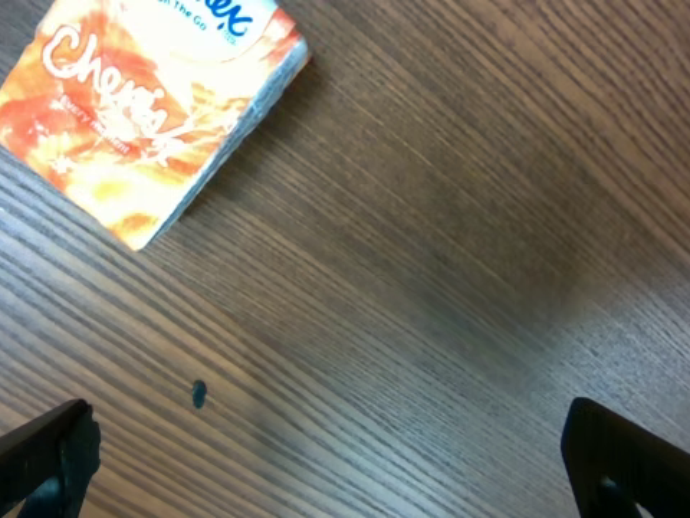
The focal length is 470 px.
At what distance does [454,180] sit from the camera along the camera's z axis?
0.155 meters

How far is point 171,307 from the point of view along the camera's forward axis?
0.167 meters

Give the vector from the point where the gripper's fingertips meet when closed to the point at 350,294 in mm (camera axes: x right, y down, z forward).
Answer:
(5, -21, 73)

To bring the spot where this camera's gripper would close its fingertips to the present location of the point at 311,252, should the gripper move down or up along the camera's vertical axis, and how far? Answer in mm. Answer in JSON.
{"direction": "up", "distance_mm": 36}

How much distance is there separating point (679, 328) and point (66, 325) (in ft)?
0.754

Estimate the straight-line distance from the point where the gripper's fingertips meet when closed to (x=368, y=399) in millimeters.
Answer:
94

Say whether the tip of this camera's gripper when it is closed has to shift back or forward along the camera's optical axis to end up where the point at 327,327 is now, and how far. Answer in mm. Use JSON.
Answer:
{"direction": "forward", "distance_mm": 78}

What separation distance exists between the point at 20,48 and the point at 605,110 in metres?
0.180

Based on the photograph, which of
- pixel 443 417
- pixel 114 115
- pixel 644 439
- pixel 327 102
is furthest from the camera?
pixel 443 417

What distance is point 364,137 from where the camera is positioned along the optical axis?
0.487 feet

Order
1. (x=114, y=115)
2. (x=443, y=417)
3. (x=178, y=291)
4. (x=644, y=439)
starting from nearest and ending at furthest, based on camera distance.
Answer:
(x=644, y=439) < (x=114, y=115) < (x=178, y=291) < (x=443, y=417)

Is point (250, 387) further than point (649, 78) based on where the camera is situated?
Yes

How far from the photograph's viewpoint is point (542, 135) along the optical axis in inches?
5.93

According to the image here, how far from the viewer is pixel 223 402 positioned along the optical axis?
0.601 ft

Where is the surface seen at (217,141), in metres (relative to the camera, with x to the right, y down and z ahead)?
(-0.033, -0.031, 0.121)

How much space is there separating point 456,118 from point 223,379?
12.6 cm

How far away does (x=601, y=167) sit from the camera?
15.5cm

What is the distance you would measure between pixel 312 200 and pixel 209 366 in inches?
3.00

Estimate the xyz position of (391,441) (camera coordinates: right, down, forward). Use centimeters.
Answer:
(1.9, 7.5, 19.3)

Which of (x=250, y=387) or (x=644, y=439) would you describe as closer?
(x=644, y=439)

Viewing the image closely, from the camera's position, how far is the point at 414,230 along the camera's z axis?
160 mm

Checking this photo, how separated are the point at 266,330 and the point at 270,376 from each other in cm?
2.0

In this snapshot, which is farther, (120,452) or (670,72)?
(120,452)

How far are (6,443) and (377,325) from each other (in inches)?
4.76

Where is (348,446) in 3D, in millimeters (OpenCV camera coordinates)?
(1, 78, 194)

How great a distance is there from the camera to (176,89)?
11.6 cm

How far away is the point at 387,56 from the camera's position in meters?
0.140
